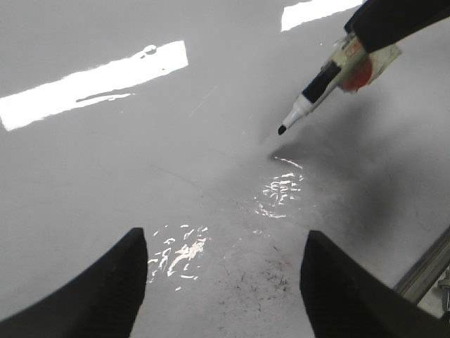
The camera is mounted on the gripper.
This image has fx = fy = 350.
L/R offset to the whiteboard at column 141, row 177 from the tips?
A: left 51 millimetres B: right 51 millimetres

A

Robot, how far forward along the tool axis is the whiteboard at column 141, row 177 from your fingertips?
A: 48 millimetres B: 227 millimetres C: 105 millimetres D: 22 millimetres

C

